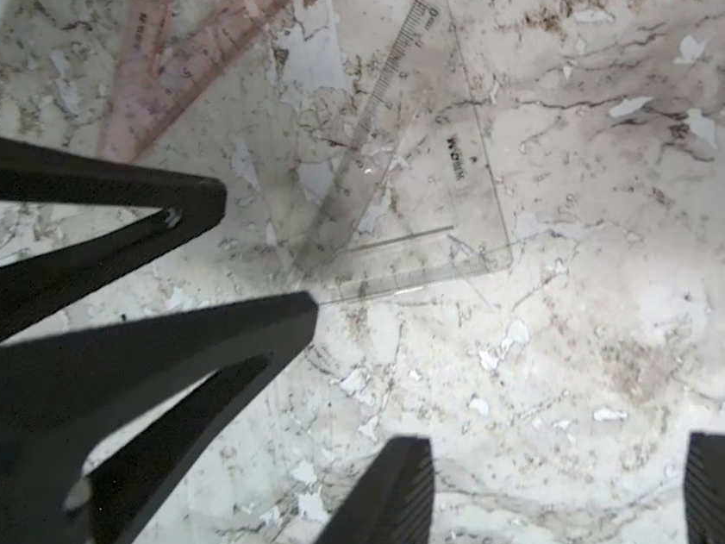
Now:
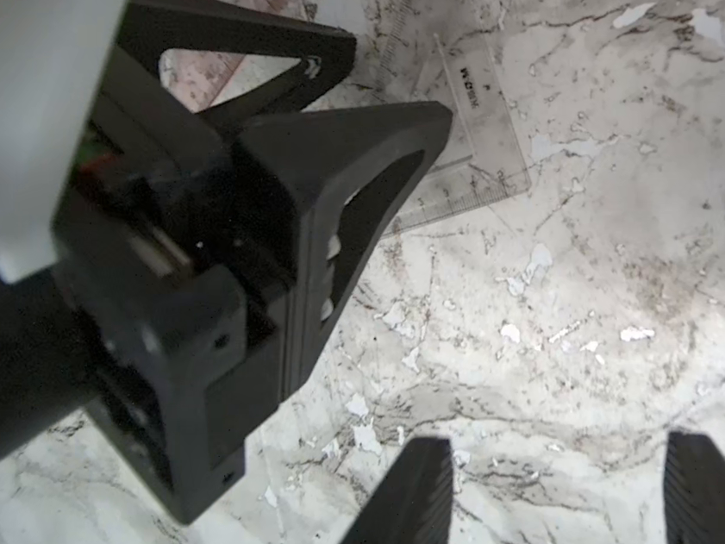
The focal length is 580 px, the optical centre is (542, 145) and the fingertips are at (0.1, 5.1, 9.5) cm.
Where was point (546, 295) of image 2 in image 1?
[519, 371]
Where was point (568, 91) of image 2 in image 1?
[558, 173]
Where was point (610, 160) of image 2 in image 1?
[596, 245]
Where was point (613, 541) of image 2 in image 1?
out of view
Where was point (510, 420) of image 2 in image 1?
[473, 493]
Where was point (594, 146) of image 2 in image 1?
[580, 230]
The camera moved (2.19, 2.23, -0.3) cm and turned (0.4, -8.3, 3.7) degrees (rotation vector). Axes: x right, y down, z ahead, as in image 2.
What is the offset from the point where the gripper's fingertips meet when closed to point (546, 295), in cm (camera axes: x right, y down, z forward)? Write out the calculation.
Match in image 1: (519, 371)
Lens distortion: small
Without the rotation = (519, 371) rotated by (-0.4, 8.3, -3.7) degrees = (618, 375)
Shift in y = 375 − 295 = 80 px
Pixels from centre = 375 − 145 = 230 px
Depth = (focal length × move down − pixels from centre × move ahead) ÷ shift = (580 × 2.23 − 230 × (-0.3)) ÷ 80 = (1293.4 − (-69)) ÷ 80 = 1362.4 ÷ 80 = 17.0 cm
Right of the camera ≈ 0.1 cm
Down from the camera ≈ 4.1 cm
From the fingertips = (right, down, depth) − fingertips = (0.1, 4.1, 17.0) − (0.1, 5.1, 9.5) = (0.0, -1.0, 7.5) cm
Between the fingers? no
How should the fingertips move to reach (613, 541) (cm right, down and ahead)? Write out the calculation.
Match in image 1: out of view, so can't triangulate
Depth ≈ 18.0 cm
Right of the camera ≈ 2.2 cm
Down from the camera ≈ 11.5 cm
From the fingertips = (right, down, depth) − fingertips = (2.2, 11.5, 18.0) − (0.1, 5.1, 9.5) = (2.1, 6.4, 8.5) cm
Between the fingers? no
